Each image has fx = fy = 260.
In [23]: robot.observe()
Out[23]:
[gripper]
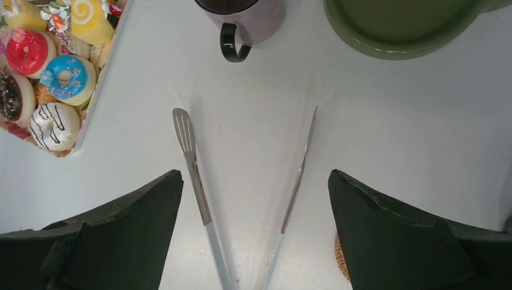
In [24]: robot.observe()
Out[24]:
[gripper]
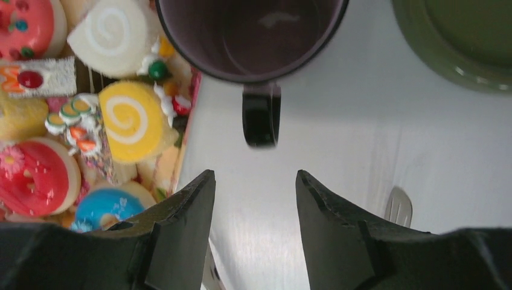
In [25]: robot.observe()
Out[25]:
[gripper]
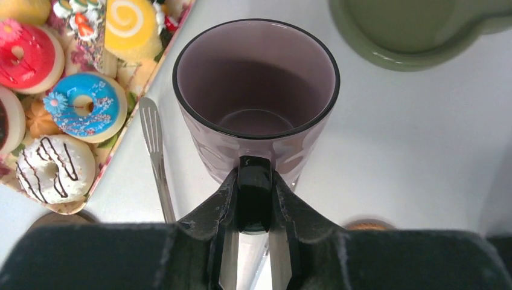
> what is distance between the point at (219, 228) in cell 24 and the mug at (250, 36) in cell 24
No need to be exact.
16 cm
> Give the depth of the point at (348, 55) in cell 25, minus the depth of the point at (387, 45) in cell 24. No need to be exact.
9 cm
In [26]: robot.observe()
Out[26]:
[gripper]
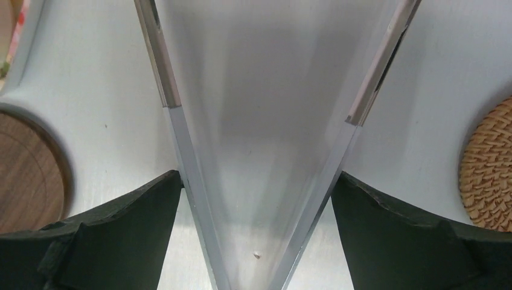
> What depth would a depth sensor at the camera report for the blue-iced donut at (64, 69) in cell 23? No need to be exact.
35 cm
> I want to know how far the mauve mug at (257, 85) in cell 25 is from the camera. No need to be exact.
18 cm
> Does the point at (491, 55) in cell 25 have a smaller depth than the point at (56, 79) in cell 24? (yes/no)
no
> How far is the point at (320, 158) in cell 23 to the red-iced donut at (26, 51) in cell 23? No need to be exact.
43 cm
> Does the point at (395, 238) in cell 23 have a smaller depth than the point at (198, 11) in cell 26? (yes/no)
yes
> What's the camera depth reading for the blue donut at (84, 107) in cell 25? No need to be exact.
25 cm
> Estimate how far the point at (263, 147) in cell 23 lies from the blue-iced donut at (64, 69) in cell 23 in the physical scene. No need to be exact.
29 cm
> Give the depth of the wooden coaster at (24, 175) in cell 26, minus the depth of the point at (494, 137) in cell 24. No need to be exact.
-3 cm
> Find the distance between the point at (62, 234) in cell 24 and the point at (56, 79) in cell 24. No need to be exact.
20 cm
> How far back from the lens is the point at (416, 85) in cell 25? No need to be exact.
27 cm
